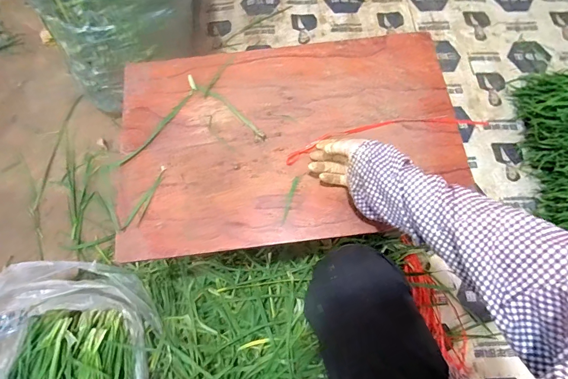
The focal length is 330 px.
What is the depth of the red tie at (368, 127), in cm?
59.1
